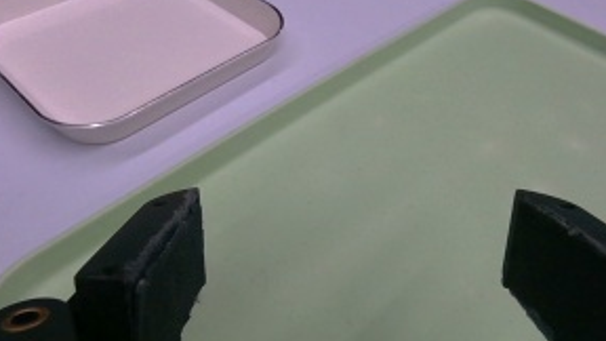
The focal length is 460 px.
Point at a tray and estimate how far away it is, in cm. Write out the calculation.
Pixel: (112, 36)
Edges: (6, 80), (259, 0)
Size in the image = √((259 - 6)² + (80 - 0)²) = 265 px
Physical size ≈ 15.8 cm
Distance from the camera = focal length × physical size / size in the image = 460 × 15.8 / 265 = 27.4 cm
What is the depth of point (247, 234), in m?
0.203
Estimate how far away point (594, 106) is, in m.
0.278
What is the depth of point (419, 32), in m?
0.298
